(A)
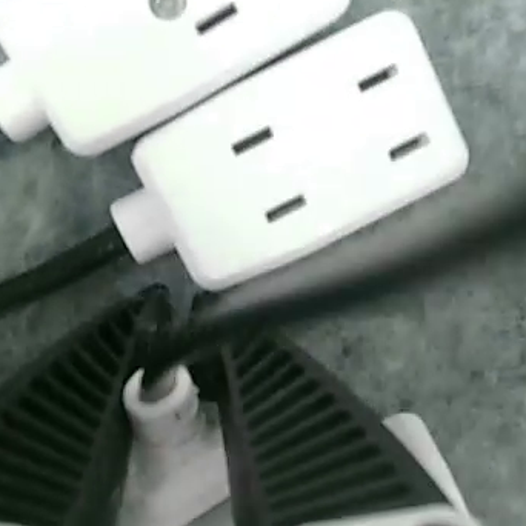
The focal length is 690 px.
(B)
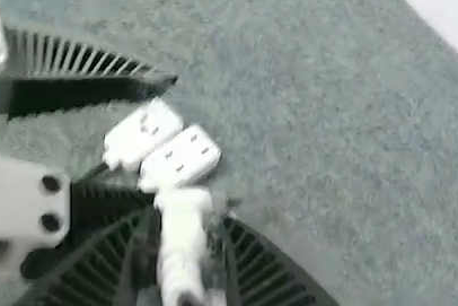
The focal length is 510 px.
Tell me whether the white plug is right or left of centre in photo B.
left
